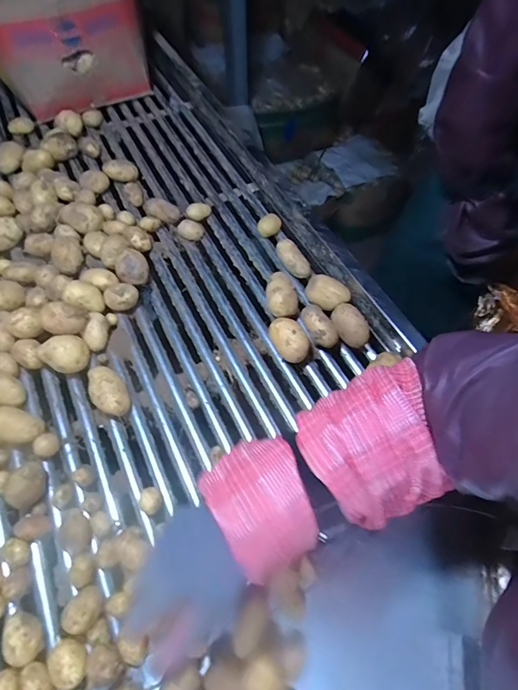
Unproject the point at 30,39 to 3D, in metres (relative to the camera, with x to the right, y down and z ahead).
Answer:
(-0.433, -0.579, 0.738)

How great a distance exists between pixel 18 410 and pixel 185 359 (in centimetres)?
22.4

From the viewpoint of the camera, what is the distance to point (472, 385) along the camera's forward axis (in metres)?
0.262

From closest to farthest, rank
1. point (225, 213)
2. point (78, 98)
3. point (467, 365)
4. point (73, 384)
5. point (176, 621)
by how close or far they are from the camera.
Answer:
point (467, 365) < point (176, 621) < point (73, 384) < point (225, 213) < point (78, 98)

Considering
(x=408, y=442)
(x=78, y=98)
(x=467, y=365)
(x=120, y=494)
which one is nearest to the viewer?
(x=467, y=365)

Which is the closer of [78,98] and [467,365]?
[467,365]

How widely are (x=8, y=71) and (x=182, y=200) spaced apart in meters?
0.439

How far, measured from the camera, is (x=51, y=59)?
770 mm

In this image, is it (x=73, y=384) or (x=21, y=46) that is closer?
(x=73, y=384)

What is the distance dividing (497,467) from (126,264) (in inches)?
21.30

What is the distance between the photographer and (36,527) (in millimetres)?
443

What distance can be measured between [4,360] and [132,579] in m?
0.343

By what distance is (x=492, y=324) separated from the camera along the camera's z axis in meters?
0.789

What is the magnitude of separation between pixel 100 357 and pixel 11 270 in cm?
20.7

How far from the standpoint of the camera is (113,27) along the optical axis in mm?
772

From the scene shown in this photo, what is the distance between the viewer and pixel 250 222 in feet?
2.348

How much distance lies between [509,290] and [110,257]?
735 mm

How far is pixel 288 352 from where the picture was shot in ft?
1.786

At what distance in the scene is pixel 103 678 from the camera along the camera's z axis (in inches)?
13.90

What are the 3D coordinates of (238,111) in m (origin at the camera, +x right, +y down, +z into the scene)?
(-0.068, -0.761, 1.268)

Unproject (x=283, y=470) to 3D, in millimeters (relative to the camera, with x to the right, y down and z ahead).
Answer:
(20, 105, 325)

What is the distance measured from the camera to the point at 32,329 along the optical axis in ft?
1.784

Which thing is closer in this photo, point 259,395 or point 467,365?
point 467,365
